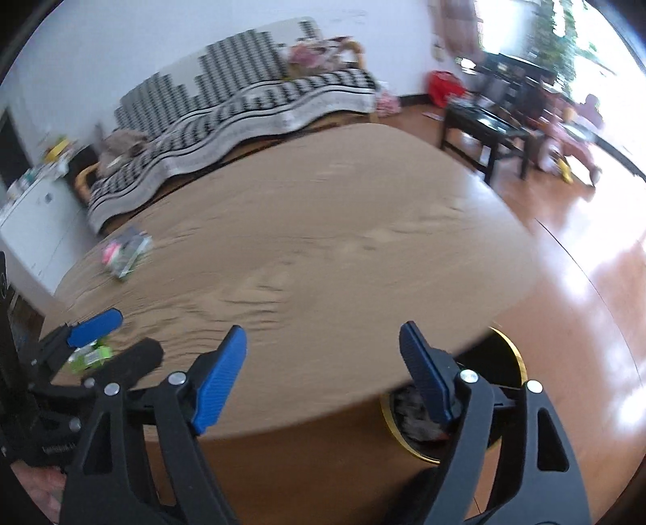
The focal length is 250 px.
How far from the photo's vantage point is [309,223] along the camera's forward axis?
317mm

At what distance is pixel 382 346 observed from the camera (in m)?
0.20

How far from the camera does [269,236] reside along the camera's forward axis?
0.32m

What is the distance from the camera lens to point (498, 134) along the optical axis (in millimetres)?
734

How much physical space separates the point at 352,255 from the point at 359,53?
1.18m

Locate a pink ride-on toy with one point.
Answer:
(573, 137)

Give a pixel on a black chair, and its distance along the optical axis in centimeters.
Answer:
(493, 125), 79.5 centimeters

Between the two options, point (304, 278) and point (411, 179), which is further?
point (411, 179)

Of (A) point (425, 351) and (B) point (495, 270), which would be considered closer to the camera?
(A) point (425, 351)

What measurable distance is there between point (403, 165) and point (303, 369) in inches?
13.05

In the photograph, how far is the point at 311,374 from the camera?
196 millimetres

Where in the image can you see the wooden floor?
(586, 283)

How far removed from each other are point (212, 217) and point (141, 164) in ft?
3.08

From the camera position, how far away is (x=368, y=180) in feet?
1.15

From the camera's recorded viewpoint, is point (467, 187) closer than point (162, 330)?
No

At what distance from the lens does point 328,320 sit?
0.23 meters

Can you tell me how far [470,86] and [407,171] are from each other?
251.1cm

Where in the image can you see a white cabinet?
(36, 218)

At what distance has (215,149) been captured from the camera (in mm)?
943

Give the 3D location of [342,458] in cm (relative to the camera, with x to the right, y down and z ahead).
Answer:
(4.5, 46.1, 45.7)

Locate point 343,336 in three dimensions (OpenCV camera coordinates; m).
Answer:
(0.017, 0.063, 0.213)

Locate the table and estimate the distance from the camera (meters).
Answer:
(323, 242), 0.290 meters
